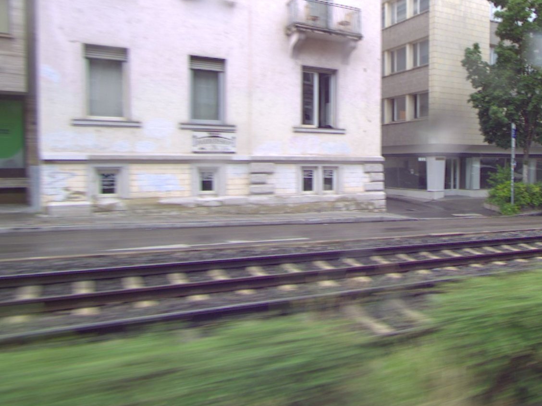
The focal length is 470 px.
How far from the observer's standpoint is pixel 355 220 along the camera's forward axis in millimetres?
16051

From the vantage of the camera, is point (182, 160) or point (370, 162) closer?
point (182, 160)

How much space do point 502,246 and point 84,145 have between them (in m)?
12.4

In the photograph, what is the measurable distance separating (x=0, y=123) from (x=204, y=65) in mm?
7472

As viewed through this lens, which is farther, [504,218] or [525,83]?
[525,83]

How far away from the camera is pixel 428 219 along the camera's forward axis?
54.1 ft

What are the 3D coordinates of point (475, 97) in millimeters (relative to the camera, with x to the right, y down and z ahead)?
(9857, -4901, 21379)

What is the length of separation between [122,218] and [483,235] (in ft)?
32.9

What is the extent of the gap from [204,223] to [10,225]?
4.80 m

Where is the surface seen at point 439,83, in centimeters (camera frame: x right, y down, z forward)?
(912, -623, 2437)

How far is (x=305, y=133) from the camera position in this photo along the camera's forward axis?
18.1m

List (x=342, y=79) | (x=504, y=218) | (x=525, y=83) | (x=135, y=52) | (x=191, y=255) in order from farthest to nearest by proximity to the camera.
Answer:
(x=525, y=83) > (x=342, y=79) > (x=504, y=218) > (x=135, y=52) > (x=191, y=255)

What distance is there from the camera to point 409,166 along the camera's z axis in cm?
2708

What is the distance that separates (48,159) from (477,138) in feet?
69.6

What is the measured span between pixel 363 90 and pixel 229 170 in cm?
635

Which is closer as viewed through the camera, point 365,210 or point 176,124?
point 176,124

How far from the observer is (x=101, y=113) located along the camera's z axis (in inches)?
623

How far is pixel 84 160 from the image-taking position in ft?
51.0

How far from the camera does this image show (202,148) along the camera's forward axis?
16.8 metres

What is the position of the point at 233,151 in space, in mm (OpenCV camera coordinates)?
(-1256, -1755, 17052)

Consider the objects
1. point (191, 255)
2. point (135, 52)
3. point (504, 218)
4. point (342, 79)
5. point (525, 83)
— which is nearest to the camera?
point (191, 255)

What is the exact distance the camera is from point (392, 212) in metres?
18.2

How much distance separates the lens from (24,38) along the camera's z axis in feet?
59.8
